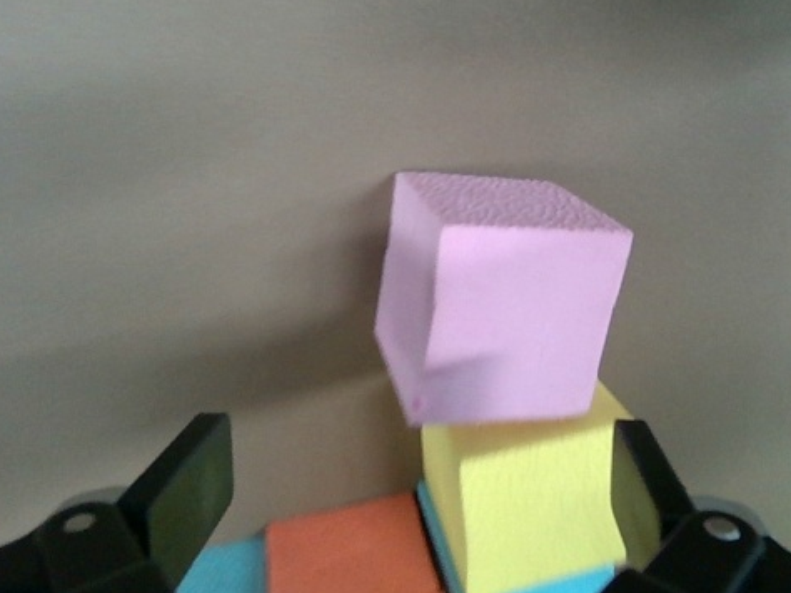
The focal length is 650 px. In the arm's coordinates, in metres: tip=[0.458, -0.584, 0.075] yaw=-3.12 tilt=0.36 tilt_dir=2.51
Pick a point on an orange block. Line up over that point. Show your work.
Orange block: at (364, 552)
Going straight down, the gripper lands at: (395, 378)
Gap right in the picture ≈ -0.012 m
Gap up in the picture ≈ -0.091 m
Picture right, in the arm's axes = (cos(yaw), sin(yaw)) = (cos(-3.12), sin(-3.12)) = (-1.000, -0.022)
Picture up, in the arm's axes = (-sin(yaw), cos(yaw)) = (0.022, -1.000)
Move = gap right × picture right + gap up × picture up = -0.012 × (-1.000, -0.022) + (-0.091) × (0.022, -1.000) = (0.010, 0.091) m
Target = tip + move = (0.458, -0.584) + (0.010, 0.091) = (0.468, -0.493) m
Length of the move = √(0.010² + 0.091²) = 0.092 m
Lined up before the move (within 0.02 m)? 0.092 ≥ 0.02, so no
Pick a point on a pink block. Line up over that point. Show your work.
Pink block: at (504, 268)
Going straight down, the gripper lands at: (395, 378)
Gap right in the picture ≈ 0.030 m
Gap up in the picture ≈ 0.038 m
Picture right, in the arm's axes = (cos(yaw), sin(yaw)) = (cos(-3.12), sin(-3.12)) = (-1.000, -0.022)
Picture up, in the arm's axes = (-sin(yaw), cos(yaw)) = (0.022, -1.000)
Move = gap right × picture right + gap up × picture up = 0.030 × (-1.000, -0.022) + 0.038 × (0.022, -1.000) = (-0.029, -0.039) m
Target = tip + move = (0.458, -0.584) + (-0.029, -0.039) = (0.429, -0.623) m
Length of the move = √((-0.029)² + (-0.039)²) = 0.049 m
Lined up before the move (within 0.02 m)? 0.049 ≥ 0.02, so no
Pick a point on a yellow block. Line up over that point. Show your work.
Yellow block: at (519, 491)
Going straight down, the gripper lands at: (395, 378)
Gap right in the picture ≈ 0.036 m
Gap up in the picture ≈ -0.043 m
Picture right, in the arm's axes = (cos(yaw), sin(yaw)) = (cos(-3.12), sin(-3.12)) = (-1.000, -0.022)
Picture up, in the arm's axes = (-sin(yaw), cos(yaw)) = (0.022, -1.000)
Move = gap right × picture right + gap up × picture up = 0.036 × (-1.000, -0.022) + (-0.043) × (0.022, -1.000) = (-0.037, 0.042) m
Target = tip + move = (0.458, -0.584) + (-0.037, 0.042) = (0.421, -0.542) m
Length of the move = √((-0.037)² + 0.042²) = 0.056 m
Lined up before the move (within 0.02 m)? 0.056 ≥ 0.02, so no
